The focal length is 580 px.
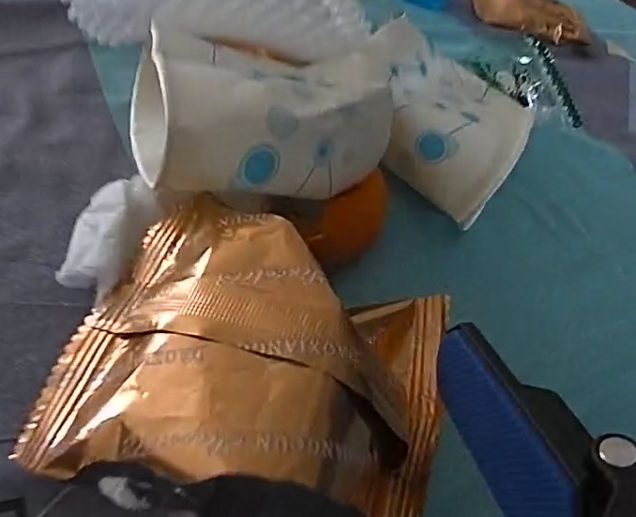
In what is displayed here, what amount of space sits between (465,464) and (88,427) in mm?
104

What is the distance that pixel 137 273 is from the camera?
138mm

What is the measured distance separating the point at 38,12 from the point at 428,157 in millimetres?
211

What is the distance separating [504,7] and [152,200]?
35.3 centimetres

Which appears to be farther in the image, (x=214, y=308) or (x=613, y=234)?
(x=613, y=234)

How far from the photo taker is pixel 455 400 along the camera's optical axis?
110 mm

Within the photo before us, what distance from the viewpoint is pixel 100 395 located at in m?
0.111

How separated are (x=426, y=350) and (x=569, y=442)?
65mm

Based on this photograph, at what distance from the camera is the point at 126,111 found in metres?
0.218

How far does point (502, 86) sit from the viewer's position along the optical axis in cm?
26.0

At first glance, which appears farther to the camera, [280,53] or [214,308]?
[280,53]

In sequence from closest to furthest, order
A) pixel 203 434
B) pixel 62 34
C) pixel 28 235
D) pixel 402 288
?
1. pixel 203 434
2. pixel 28 235
3. pixel 402 288
4. pixel 62 34

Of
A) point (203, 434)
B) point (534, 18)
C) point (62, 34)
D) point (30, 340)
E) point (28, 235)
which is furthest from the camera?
point (534, 18)

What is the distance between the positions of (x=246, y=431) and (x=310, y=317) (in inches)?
1.10

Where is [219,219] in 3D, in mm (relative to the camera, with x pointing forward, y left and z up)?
(140, 24, 10)

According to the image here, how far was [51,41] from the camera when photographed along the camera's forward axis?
241 millimetres

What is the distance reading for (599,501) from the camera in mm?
70

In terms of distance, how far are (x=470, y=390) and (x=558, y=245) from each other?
0.493 feet

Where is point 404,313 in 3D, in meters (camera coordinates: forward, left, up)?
(0.151, -0.023, -0.015)

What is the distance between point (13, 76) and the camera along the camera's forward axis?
0.216 metres

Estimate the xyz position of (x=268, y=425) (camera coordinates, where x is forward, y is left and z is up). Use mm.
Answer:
(102, 8, -30)

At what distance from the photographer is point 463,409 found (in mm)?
106
